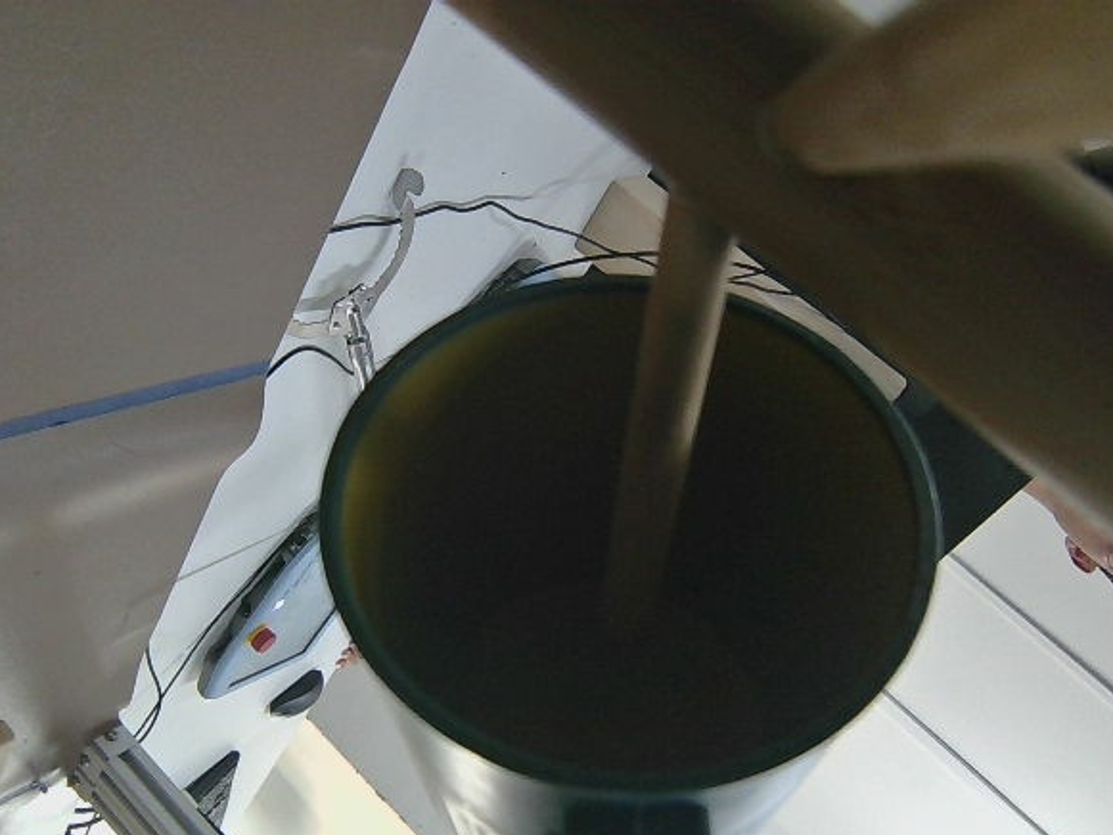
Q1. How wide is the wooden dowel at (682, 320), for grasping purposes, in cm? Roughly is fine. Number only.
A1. 1

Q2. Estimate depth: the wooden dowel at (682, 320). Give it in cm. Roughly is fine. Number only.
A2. 12

